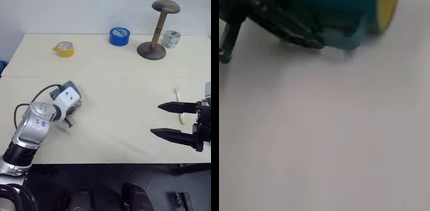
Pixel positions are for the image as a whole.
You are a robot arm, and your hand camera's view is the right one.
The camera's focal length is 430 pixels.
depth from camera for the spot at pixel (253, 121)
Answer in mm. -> 360 mm
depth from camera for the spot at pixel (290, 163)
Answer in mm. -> 327 mm
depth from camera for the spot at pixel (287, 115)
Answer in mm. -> 362 mm
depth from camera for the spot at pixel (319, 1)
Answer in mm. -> 371 mm
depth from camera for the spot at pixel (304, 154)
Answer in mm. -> 333 mm
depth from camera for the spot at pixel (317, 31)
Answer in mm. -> 381 mm
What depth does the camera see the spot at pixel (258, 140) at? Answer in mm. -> 346 mm
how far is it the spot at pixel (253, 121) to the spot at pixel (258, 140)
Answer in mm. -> 22 mm
